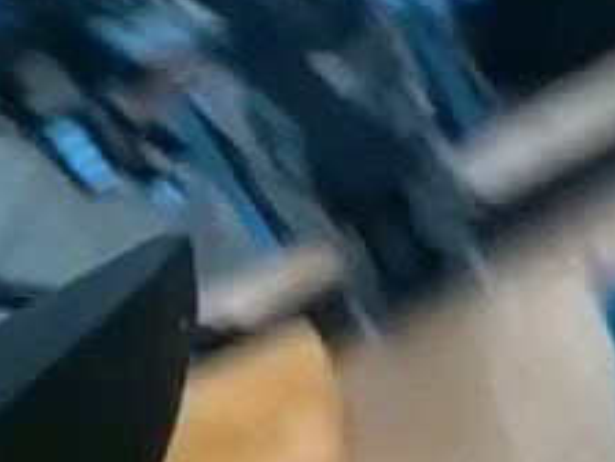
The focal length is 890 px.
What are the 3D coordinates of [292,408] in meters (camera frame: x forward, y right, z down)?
(0.703, -0.009, 0.133)

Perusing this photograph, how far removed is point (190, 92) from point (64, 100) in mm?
307

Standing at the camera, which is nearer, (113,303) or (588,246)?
(113,303)

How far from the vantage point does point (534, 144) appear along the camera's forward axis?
0.838 meters

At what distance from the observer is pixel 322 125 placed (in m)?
0.702

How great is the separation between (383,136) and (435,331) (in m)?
0.160

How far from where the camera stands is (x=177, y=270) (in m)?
0.098

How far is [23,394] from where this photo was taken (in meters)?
0.069

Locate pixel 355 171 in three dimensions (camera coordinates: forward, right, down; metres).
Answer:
(0.717, 0.040, -0.049)

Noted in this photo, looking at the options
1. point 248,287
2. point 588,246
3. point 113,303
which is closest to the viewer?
point 113,303

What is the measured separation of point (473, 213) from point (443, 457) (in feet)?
0.817

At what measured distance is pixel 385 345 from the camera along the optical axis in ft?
2.403

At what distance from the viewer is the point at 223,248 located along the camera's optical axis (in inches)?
115.39

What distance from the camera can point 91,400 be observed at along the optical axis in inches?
3.16

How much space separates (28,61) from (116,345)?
214.9 centimetres

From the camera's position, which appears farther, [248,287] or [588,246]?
[248,287]

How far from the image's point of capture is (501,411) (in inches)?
23.62

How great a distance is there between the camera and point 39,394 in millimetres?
72

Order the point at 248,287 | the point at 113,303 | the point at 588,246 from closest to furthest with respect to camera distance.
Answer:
the point at 113,303
the point at 588,246
the point at 248,287

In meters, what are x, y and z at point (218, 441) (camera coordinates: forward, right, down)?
(0.726, -0.066, 0.161)

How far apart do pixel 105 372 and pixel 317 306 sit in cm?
73.1

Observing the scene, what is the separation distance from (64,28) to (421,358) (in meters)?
1.759

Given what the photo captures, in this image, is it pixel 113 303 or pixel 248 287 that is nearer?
pixel 113 303
